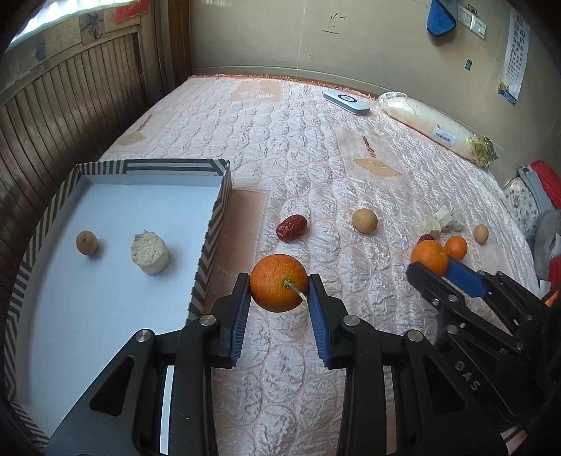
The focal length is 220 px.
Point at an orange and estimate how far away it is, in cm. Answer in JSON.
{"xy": [277, 277], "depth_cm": 10.5}
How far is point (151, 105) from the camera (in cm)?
48.8
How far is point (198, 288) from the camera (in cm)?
13.0
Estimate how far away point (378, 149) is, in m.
0.30
